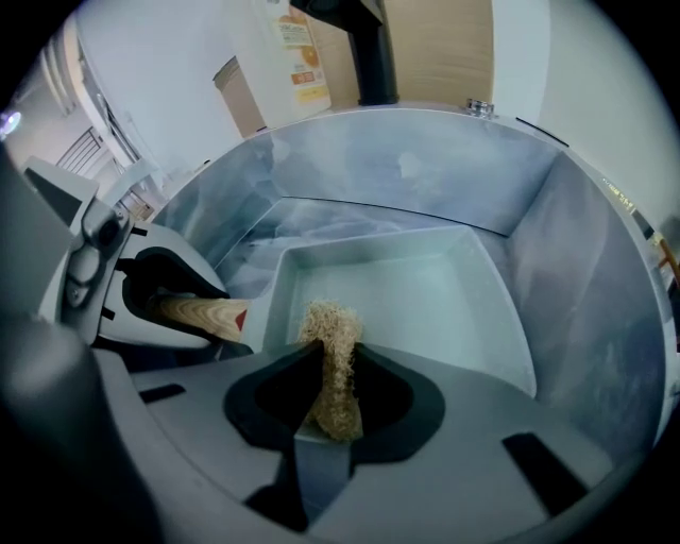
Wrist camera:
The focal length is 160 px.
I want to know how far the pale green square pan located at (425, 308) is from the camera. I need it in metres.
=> 0.136 m
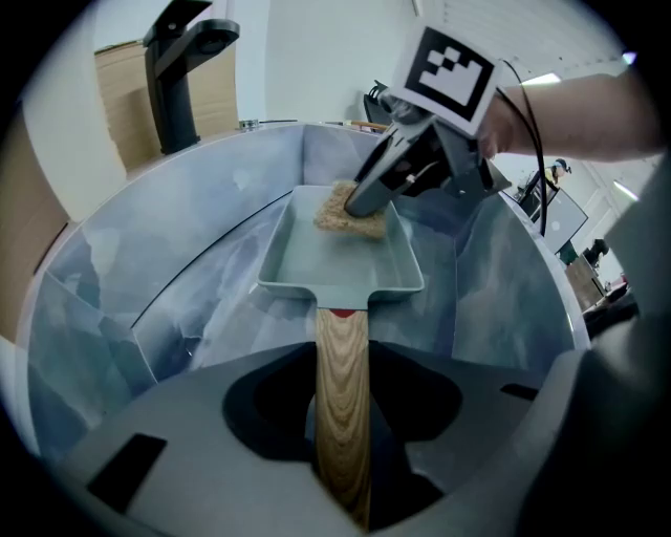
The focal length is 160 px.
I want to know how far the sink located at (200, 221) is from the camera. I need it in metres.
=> 0.166 m
